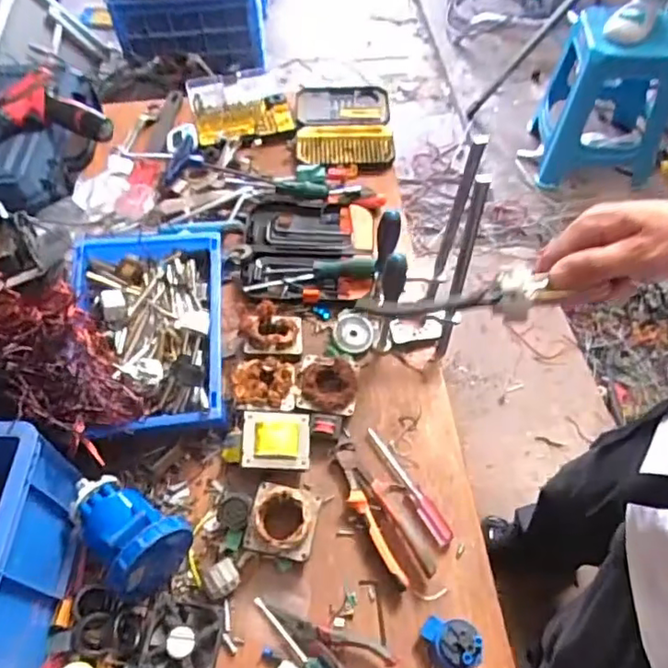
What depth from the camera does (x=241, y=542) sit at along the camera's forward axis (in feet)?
2.415

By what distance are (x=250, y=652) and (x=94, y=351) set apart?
1.403 ft

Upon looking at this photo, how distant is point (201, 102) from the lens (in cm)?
121.5

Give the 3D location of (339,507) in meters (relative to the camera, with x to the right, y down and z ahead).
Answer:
(0.008, 0.230, 0.782)

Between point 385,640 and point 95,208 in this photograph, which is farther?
point 95,208

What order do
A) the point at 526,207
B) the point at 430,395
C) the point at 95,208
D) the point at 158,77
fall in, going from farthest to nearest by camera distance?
the point at 158,77 > the point at 526,207 > the point at 95,208 > the point at 430,395

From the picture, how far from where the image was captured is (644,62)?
202.6 cm

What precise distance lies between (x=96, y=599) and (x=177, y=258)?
47.6 cm

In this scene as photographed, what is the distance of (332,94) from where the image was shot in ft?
4.161

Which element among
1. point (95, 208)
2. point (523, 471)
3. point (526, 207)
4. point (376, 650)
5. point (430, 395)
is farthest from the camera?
point (526, 207)

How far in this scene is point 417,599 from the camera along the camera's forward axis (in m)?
0.705

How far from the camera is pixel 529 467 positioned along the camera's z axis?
152.5cm

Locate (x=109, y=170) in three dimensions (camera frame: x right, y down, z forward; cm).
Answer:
(-40.6, -29.5, 106.6)

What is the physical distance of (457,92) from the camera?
8.860 feet

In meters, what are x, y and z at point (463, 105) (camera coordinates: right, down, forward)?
(0.570, -1.008, 2.600)

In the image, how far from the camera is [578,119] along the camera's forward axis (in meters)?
2.172

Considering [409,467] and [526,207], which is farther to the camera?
[526,207]

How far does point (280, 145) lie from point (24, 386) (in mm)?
712

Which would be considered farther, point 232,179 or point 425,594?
point 232,179

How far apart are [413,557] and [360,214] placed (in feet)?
1.910

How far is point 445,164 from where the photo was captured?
7.706ft

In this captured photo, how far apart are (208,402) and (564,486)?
0.543 meters

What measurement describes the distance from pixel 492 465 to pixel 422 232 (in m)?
0.921
